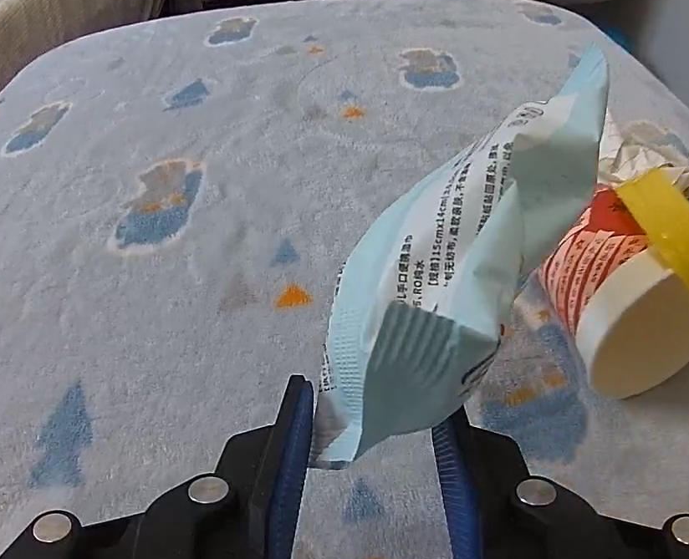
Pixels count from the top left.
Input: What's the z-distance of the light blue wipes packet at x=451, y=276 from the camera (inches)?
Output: 3.3 inches
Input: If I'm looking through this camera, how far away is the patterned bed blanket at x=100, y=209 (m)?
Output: 0.295 meters
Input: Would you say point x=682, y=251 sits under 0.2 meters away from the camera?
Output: Yes
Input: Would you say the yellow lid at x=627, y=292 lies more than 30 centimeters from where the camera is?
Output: No
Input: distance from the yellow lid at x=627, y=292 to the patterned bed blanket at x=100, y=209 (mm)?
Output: 289 millimeters
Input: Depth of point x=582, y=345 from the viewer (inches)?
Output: 6.6 inches
